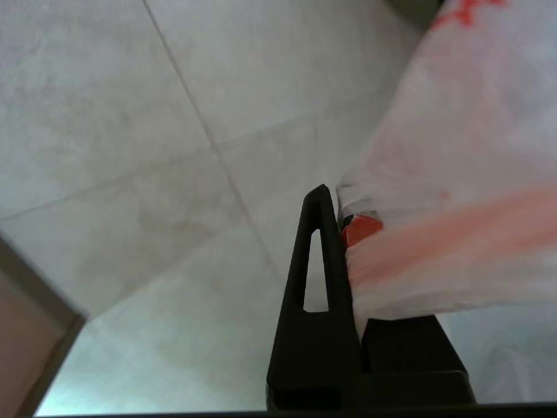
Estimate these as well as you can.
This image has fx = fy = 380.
range the spot at pixel (224, 112) to the spot at pixel (172, 25) (cm) = 9.3
far object the spot at pixel (80, 379) vs the spot at pixel (225, 187) = spot at pixel (80, 379)
the spot at pixel (208, 157) depth from viewpoint (cm) = 43.8
the spot at pixel (152, 230) z distance from camera (cm) = 49.8
estimated 3D distance, the spot at pixel (283, 106) to the spot at pixel (225, 187) (cm) = 12.1
d(the spot at pixel (80, 379), the spot at pixel (152, 230)) (cm) = 39.4
range to the spot at pixel (172, 25) (cm) = 36.5
camera depth of the spot at pixel (283, 106) (cm) = 40.4
